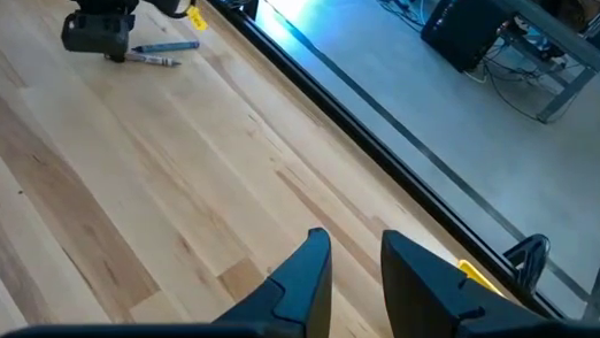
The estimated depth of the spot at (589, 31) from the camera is 2.52 metres.
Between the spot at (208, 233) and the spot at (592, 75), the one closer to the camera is the spot at (208, 233).
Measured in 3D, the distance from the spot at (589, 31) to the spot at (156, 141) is 3.19 metres.
